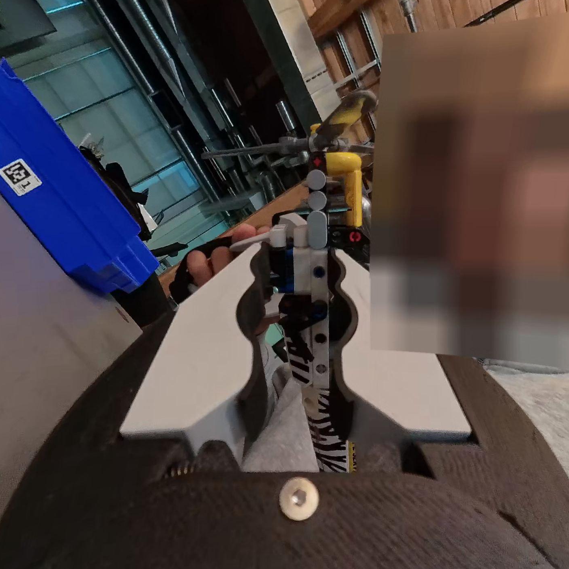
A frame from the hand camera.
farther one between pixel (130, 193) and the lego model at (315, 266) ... pixel (130, 193)
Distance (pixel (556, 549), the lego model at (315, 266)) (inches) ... 4.2
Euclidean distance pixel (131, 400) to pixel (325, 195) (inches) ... 4.1
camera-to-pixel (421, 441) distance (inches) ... 2.4
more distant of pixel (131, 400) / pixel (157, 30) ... pixel (157, 30)
